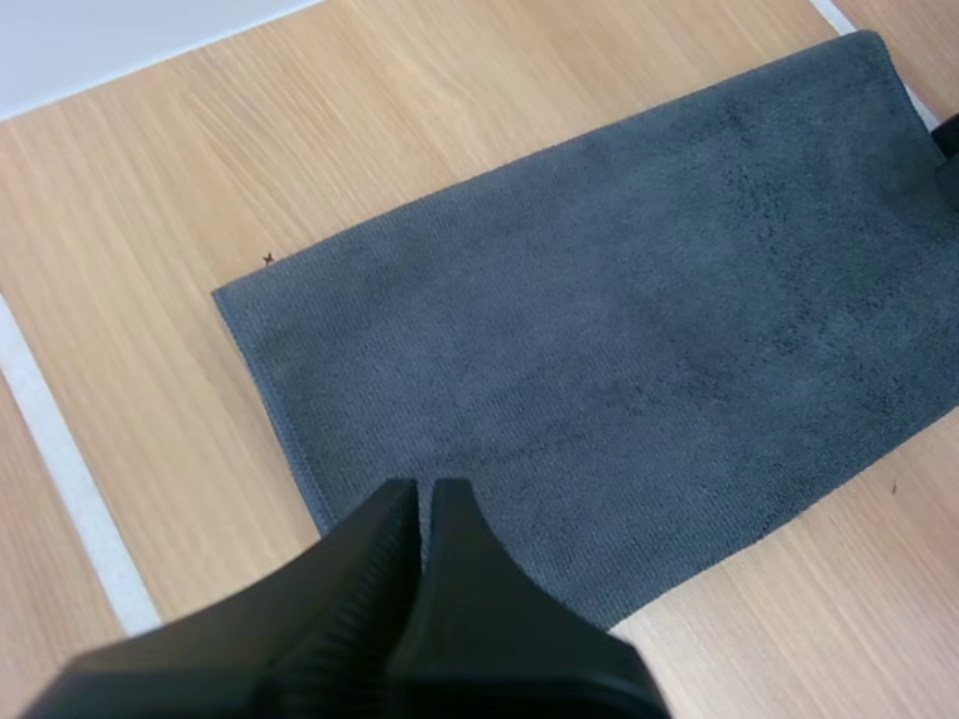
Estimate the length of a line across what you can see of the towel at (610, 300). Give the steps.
Physical span ≈ 19.6 cm
Endpoints: (543, 151), (725, 556)
Span in the image = √((725 − 543)² + (556 − 151)²) = 444 px
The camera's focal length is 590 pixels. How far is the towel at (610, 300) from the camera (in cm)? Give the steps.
Depth = focal length × physical span / span in the image = 590 × 19.6 / 444 = 26.0 cm
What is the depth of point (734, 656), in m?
0.229
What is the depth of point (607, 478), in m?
0.238
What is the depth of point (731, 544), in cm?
23.7
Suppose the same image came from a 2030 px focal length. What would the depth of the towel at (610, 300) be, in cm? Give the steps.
Depth = focal length × physical span / span in the image = 2030 × 19.6 / 444 = 89.6 cm
